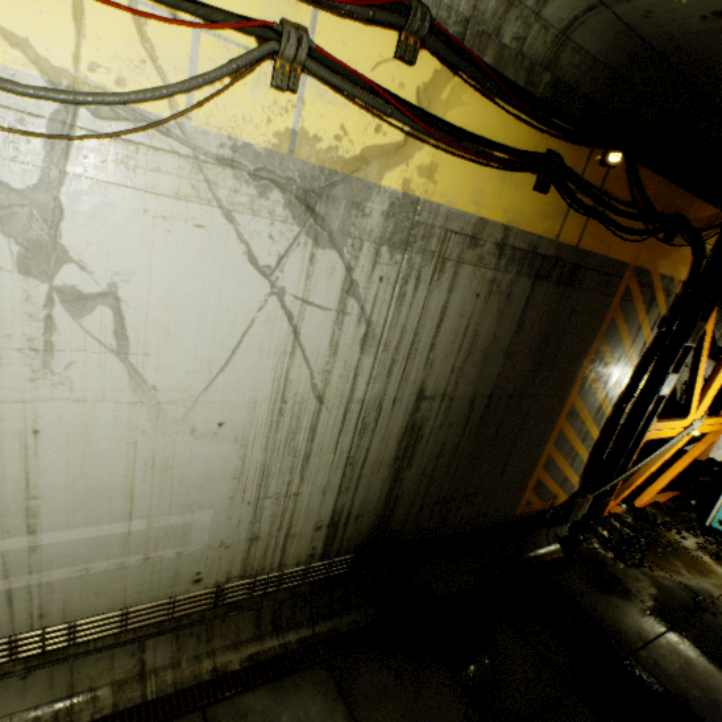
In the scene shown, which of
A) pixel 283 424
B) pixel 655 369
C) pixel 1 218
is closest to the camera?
pixel 1 218

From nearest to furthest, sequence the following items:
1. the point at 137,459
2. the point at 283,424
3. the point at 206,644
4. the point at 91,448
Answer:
the point at 91,448
the point at 137,459
the point at 283,424
the point at 206,644

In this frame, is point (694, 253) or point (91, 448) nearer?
point (91, 448)

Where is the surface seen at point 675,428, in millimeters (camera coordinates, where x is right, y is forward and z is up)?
(7026, 9846, -1545)

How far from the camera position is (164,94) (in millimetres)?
2599

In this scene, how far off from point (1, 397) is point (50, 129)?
1.81m

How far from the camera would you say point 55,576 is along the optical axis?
353 centimetres

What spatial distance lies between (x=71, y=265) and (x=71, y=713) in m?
4.31

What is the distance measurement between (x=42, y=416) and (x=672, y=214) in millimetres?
7906

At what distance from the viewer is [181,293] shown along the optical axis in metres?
3.21

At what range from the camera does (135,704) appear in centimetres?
407

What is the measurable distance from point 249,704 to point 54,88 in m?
5.66

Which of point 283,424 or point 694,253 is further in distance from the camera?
point 694,253

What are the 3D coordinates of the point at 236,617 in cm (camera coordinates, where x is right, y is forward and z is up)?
(-151, 489, -309)

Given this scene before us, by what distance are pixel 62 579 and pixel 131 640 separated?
1.23 meters

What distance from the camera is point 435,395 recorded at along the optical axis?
5201mm

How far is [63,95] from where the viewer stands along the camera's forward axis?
2.36 m

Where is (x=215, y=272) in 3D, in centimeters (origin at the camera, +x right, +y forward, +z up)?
(-115, 329, 70)

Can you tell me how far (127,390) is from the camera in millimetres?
3267

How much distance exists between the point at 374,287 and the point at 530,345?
274 cm

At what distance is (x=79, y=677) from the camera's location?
3.99 metres

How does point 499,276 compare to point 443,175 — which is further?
point 499,276

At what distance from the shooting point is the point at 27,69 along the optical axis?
2335mm
